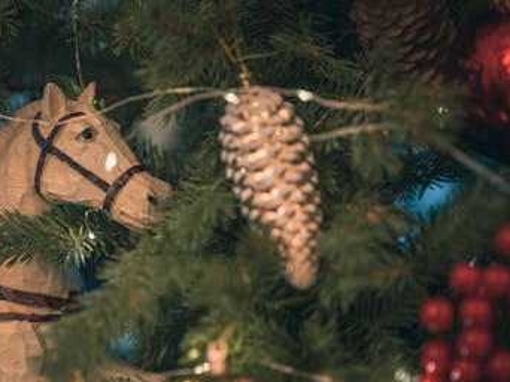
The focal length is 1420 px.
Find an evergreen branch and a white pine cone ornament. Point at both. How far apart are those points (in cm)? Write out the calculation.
Evergreen branch: pixel (29, 239), depth ~ 71.5 cm
White pine cone ornament: pixel (275, 176), depth ~ 62.1 cm
Offset across the image ~ 12.0 cm
Depth offset = 71.5 - 62.1 = 9.4 cm
Distance = sqrt(offset across the image**2 + depth offset**2) = sqrt(12.0**2 + 9.4**2) = 15.2 cm
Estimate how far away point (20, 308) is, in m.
0.751
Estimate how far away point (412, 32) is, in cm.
66.5
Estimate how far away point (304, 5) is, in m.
0.726
